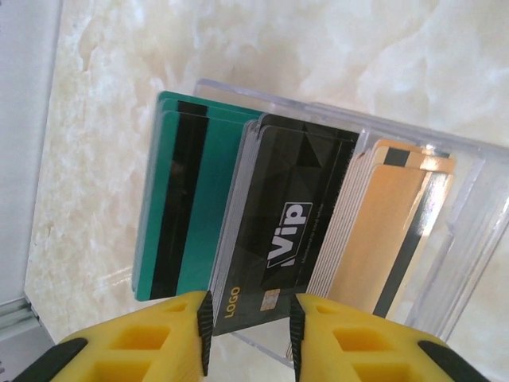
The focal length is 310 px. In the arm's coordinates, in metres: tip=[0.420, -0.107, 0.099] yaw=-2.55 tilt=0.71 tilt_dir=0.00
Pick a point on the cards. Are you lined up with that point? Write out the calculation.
Cards: pixel (278, 223)
Spot straight below the gripper: (324, 262)
Offset right in the picture ≈ -0.010 m
Offset up in the picture ≈ 0.020 m
Picture right, in the arm's axes = (cos(yaw), sin(yaw)) = (cos(-2.55), sin(-2.55)) = (-0.830, -0.558)
Picture up, in the arm's axes = (-sin(yaw), cos(yaw)) = (0.558, -0.830)
Move = offset right * picture right + offset up * picture up = -0.010 * (-0.830, -0.558) + 0.020 * (0.558, -0.830) = (0.019, -0.011) m
Goal = tip + move = (0.420, -0.107) + (0.019, -0.011) = (0.439, -0.118) m
Distance to move = sqrt(0.019^2 + (-0.011)^2) = 0.022 m
Lined up (within 0.02 m)? 0.022 >= 0.02, so no
